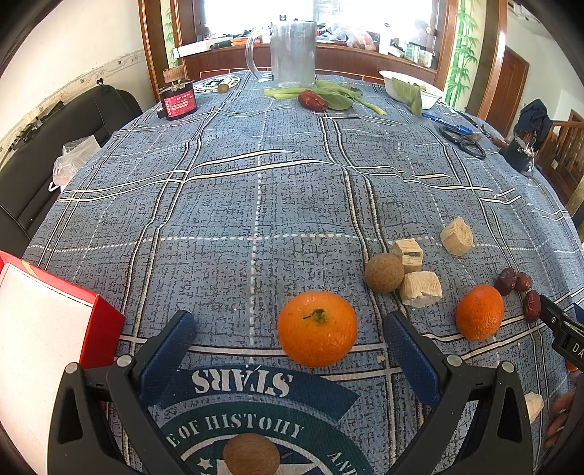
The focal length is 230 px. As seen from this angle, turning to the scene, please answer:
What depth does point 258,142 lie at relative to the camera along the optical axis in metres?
0.214

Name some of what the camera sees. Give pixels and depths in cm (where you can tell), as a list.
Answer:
- brown round fruit [251, 455]
- red box [47, 329]
- blue plaid tablecloth [256, 205]: 16.0 cm
- smaller orange [479, 311]

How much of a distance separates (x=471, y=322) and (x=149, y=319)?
0.182 meters

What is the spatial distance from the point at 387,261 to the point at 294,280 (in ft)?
0.169

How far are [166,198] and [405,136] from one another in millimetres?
282

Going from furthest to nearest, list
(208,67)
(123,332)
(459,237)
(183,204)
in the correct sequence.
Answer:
(208,67)
(183,204)
(459,237)
(123,332)

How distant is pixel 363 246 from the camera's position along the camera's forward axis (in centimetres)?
13.7

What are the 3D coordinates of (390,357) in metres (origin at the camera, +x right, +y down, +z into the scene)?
(0.052, 0.056, 0.098)

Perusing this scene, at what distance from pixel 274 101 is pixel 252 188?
225 mm

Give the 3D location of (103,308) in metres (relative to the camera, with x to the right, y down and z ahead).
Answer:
(-0.100, 0.033, 0.087)

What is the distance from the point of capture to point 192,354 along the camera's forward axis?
9.8 centimetres

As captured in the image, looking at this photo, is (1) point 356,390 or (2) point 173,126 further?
(2) point 173,126

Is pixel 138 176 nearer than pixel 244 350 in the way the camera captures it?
No

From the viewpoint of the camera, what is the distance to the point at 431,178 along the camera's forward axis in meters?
0.187

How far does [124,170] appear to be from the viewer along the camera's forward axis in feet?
0.660

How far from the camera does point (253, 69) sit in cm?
29.2

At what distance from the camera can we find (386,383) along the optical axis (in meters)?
0.090

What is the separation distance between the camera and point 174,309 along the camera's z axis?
11.2 centimetres
